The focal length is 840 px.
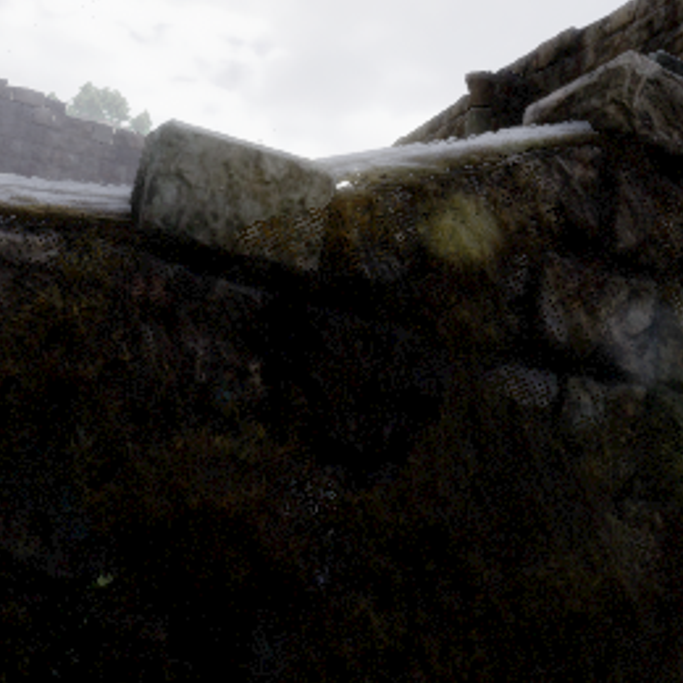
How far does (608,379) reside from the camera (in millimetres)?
3010

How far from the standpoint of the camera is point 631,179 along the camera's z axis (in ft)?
10.1

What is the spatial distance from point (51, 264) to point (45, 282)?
69 millimetres

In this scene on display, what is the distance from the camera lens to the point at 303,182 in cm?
270

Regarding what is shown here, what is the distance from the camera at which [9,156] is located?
830 inches

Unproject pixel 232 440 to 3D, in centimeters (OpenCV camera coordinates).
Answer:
(-29, 28, 259)

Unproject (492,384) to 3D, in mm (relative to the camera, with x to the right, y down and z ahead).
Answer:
(516, 152, 2854)

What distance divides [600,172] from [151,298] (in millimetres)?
1643

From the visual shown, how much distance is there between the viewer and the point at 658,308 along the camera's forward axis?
10.1 ft

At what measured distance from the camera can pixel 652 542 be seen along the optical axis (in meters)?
3.05

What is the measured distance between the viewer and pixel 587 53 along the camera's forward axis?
11.6 metres

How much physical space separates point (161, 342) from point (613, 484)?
5.30 feet

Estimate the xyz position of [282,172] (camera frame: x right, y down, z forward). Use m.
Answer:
(-0.17, -0.52, 2.68)

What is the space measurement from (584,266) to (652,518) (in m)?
0.98

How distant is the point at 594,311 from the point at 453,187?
70 centimetres

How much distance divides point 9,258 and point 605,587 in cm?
216

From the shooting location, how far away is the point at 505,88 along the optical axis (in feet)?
43.5

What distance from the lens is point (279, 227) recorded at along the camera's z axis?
8.76ft
